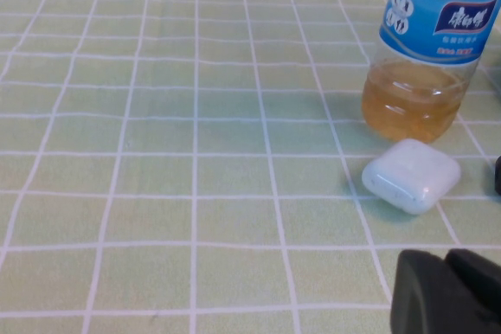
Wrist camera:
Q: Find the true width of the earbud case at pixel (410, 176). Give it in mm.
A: 41 millimetres.
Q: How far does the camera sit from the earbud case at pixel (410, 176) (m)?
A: 0.292 metres.
